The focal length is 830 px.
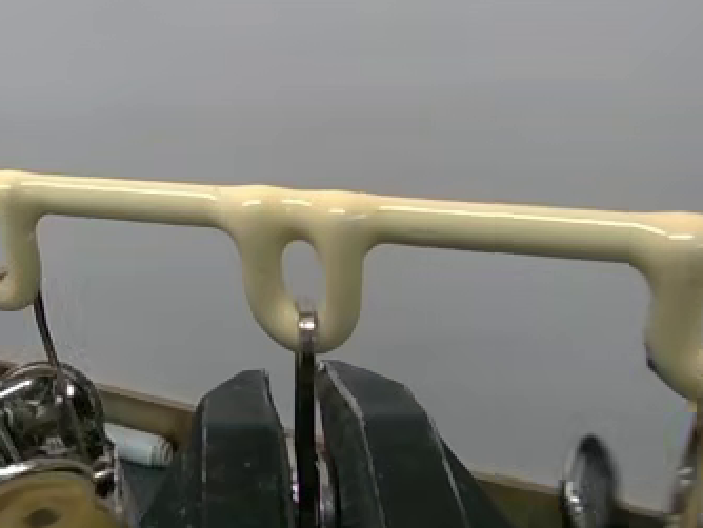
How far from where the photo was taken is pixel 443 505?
0.073m

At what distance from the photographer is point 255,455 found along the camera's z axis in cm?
7.6

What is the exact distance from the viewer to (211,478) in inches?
2.87

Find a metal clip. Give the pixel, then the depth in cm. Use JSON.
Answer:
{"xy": [304, 356], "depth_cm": 10.5}

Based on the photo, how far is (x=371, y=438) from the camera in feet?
0.263

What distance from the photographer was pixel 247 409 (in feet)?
0.275

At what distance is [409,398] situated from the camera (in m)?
0.088

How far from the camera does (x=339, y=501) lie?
0.081 meters

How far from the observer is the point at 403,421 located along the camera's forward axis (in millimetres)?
83
